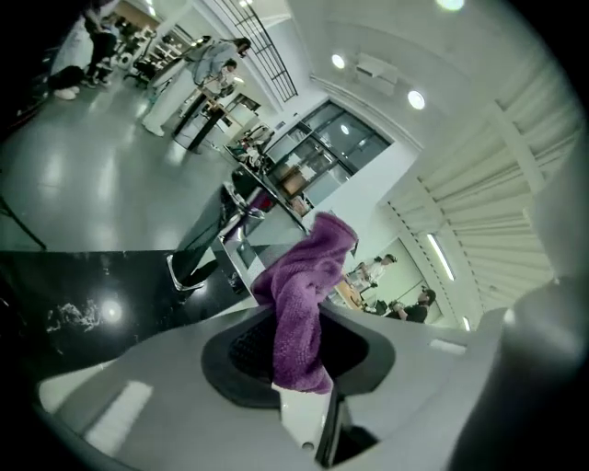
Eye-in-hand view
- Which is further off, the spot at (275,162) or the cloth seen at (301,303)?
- The spot at (275,162).
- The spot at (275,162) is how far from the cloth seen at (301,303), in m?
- 5.86 metres.
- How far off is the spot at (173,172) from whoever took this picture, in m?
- 1.08 metres.
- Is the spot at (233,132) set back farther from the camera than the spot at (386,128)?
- Yes.
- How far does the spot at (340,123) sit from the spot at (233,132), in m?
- 4.32 metres.
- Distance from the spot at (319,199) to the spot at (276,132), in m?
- 3.31 metres.
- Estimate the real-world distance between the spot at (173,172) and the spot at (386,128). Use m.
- 5.82 metres.
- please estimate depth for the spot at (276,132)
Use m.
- 4.80 metres.
